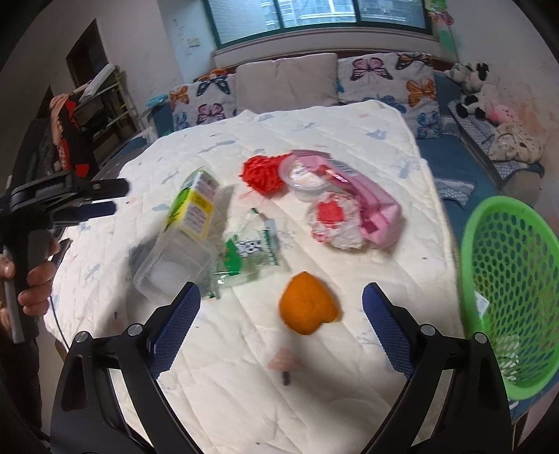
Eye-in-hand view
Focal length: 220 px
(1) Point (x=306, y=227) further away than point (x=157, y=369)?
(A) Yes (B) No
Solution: (A)
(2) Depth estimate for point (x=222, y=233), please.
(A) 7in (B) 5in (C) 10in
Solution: (C)
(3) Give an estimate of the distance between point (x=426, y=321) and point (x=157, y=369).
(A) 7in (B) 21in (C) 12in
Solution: (A)
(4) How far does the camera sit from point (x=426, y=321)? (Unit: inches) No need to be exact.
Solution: 5in
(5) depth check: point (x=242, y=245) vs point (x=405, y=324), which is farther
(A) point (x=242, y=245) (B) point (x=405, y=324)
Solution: (A)
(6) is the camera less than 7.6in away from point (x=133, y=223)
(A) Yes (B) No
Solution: (B)
